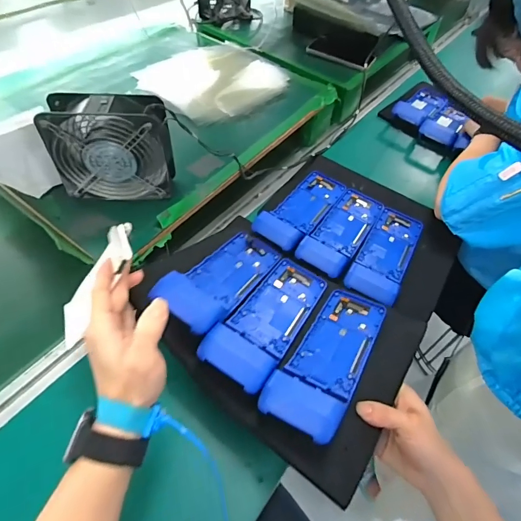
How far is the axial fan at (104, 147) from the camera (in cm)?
52.0
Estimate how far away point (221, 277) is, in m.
0.485
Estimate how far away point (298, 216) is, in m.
0.690
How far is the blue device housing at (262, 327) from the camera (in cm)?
48.2
